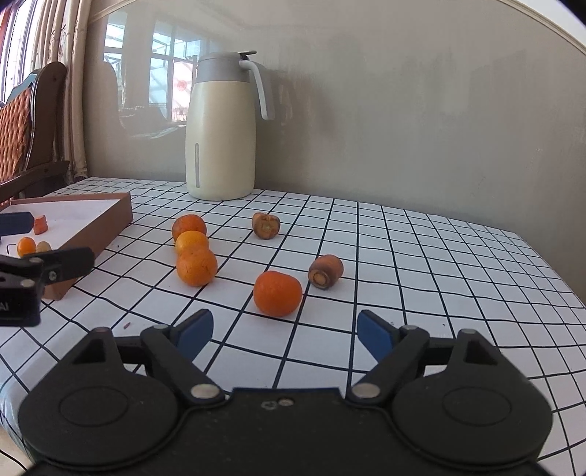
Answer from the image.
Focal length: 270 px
The distance from the lone orange @ (x=277, y=294) to the shallow cardboard box @ (x=110, y=216) is 26cm.
A gripper closing on the lone orange @ (x=277, y=294) needs an opening of about 4cm.
The estimated depth of the shallow cardboard box @ (x=110, y=216) from the camera is 31cm.
The camera is separated from the checked tablecloth @ (x=421, y=293) by 26cm.
The range from the camera to the lone orange @ (x=277, y=294) is 21cm.
